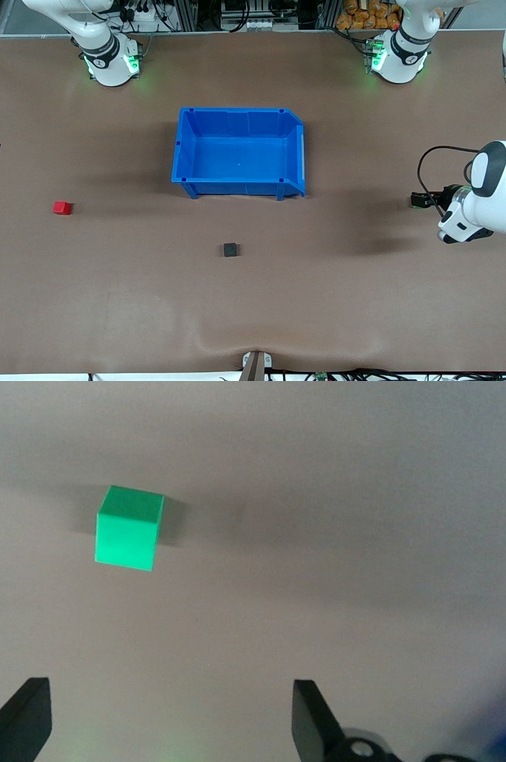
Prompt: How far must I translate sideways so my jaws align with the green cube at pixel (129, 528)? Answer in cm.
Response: 2.9 cm to the left to line up with the green cube at pixel (129, 528).

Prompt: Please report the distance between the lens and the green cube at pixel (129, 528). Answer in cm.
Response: It's about 23.7 cm away.

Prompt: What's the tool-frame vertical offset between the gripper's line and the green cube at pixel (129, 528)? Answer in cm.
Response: Roughly 6.8 cm up.

